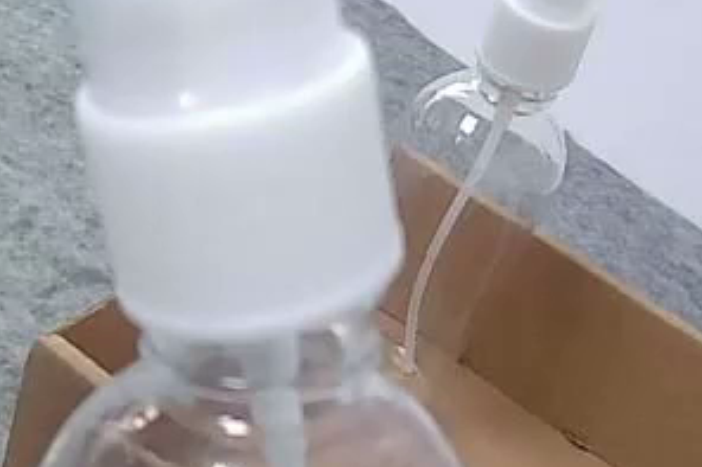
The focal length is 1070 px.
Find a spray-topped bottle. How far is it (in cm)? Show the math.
Pixel: (484, 126)
Endpoints: (414, 105), (564, 139)
Span in pixels = √((564 − 414)² + (139 − 105)²) = 154 px
True span ≈ 3.9 cm
Distance = focal length × true span ÷ span in pixels = 1070 × 3.9 ÷ 154 = 27.1 cm
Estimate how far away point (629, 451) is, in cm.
33.3
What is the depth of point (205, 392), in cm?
9.1
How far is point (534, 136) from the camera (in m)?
0.26
